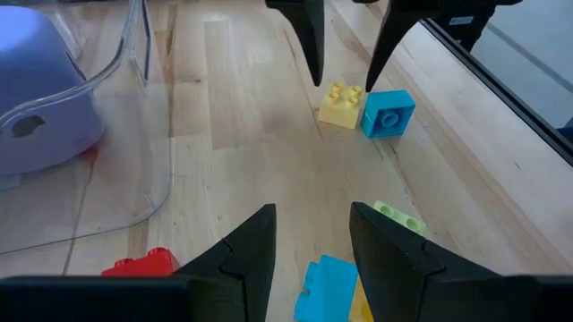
Query: If this photo were rotated 180 degrees, which would then sit nearer the top edge, the red block at <156, 265> or the blue block at <390, 105>?
[A] the red block
[B] the blue block
Result: [A]
Query: In the camera image, the yellow block at <338, 113> is absent from which side of the red block at <156, 265>: left or right?
[A] left
[B] right
Result: [A]
Query: To put a marker next to the blue block at <390, 105> on the side farthest from the red block at <156, 265>, should it go on the right or left of the blue block at <390, 105> in the photo?
[A] left
[B] right
Result: [B]
Query: Which way should the camera pan to push the blue block at <390, 105> out of the frame as quickly as possible: right or left?
[A] right
[B] left
Result: [B]
